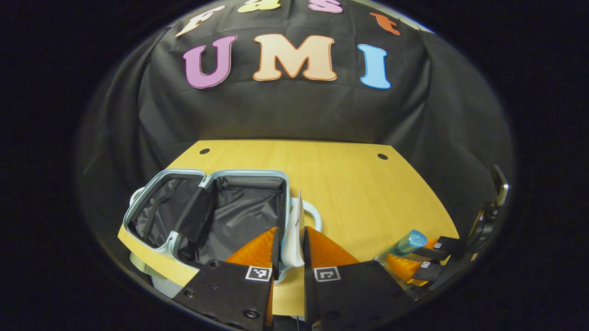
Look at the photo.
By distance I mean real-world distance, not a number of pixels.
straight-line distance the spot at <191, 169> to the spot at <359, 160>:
62.4 centimetres
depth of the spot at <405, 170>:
50.0 centimetres
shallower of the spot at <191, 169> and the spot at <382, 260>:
the spot at <382, 260>
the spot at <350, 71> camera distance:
46.0 centimetres
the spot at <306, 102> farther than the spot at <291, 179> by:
9.6 centimetres
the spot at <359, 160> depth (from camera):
56.2 centimetres
